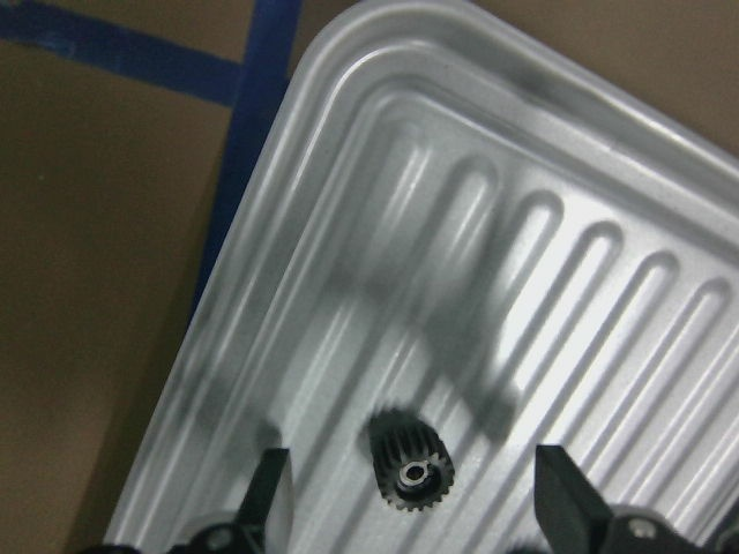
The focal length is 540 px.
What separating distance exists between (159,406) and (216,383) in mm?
16

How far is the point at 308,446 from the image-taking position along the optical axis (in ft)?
0.499

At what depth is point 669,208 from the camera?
144 millimetres

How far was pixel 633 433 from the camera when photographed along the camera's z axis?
16.4 cm

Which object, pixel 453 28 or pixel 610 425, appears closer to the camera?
pixel 453 28

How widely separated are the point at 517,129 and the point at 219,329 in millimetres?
91

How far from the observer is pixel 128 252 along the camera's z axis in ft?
0.431

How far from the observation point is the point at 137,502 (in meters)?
0.150

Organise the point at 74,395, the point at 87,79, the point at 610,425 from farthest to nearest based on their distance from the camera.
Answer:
the point at 610,425 > the point at 74,395 > the point at 87,79

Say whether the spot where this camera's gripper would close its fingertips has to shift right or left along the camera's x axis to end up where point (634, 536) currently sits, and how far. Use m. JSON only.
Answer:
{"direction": "right", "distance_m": 0.039}

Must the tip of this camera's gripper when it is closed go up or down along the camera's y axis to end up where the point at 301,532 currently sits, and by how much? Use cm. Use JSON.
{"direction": "down", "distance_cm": 1.9}

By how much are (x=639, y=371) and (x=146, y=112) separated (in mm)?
150

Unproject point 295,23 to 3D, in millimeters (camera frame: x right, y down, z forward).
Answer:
(-17, -57, 121)

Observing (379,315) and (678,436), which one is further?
(678,436)

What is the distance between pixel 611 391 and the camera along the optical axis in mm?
159

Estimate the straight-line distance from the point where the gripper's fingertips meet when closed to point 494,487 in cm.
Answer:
2.7

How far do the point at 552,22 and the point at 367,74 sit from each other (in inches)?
1.80

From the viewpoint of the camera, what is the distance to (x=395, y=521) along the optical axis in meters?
0.163

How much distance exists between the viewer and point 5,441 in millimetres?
142

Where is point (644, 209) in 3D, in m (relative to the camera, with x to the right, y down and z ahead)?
(0.073, -0.018, 0.143)

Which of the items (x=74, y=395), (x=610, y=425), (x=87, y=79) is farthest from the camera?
(x=610, y=425)

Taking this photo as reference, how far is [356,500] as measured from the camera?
0.523 feet

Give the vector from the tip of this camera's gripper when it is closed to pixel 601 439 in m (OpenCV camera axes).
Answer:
(0.058, -0.008, 0.003)

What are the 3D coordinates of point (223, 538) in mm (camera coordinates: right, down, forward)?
(-29, 52, 106)

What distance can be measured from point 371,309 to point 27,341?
87mm

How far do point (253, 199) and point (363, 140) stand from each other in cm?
3.0
